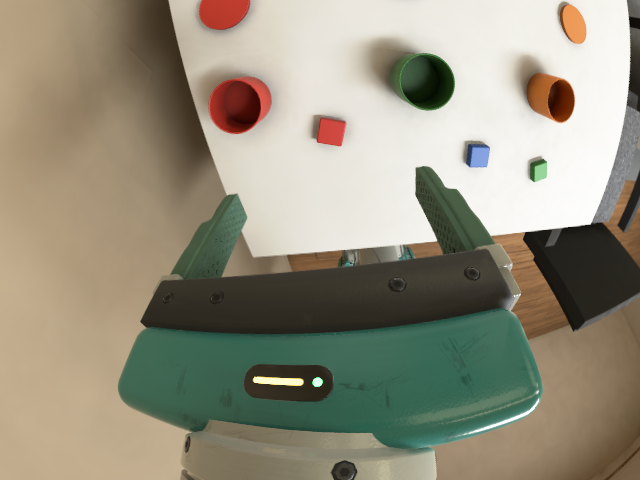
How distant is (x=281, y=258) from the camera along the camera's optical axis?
61.61 inches

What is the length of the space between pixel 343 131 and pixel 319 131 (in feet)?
0.101

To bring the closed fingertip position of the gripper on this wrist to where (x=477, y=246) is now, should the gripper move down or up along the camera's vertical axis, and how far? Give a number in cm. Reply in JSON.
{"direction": "down", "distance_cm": 3.2}

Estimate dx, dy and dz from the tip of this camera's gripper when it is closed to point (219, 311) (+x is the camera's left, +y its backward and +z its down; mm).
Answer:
(31, 87, 49)

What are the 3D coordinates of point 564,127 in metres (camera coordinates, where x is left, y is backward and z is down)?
(-0.420, -0.245, -0.193)

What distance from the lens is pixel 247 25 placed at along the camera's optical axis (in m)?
0.217

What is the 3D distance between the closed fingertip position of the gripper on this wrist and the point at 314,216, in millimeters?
254

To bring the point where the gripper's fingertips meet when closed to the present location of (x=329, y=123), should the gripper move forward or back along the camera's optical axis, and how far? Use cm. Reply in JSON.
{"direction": "forward", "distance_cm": 14.1}

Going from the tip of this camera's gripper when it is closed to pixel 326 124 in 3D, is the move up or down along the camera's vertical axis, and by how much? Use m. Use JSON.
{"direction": "up", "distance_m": 0.117}

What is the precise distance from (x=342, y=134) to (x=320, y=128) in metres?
0.029

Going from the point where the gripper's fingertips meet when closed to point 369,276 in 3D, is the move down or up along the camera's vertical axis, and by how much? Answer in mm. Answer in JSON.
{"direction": "down", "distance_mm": 39}

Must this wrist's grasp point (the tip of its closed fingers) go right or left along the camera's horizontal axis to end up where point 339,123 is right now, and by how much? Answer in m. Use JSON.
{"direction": "right", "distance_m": 0.021}

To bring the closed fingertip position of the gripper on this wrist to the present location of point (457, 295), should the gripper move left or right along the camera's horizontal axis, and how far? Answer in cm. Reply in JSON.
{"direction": "right", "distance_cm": 3.0}

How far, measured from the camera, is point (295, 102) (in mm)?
287

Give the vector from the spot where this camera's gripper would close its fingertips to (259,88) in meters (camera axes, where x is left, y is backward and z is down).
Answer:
(0.073, -0.093, -0.145)

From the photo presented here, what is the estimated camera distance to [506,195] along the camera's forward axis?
34.8 centimetres

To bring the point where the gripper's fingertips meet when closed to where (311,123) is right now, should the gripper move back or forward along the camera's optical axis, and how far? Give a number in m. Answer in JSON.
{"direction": "forward", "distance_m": 0.155}

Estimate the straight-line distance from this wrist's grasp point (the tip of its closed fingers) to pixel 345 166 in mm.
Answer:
211

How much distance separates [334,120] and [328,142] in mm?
31

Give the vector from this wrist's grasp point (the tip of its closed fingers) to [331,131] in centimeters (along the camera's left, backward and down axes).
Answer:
(-1.1, -14.8, -11.0)
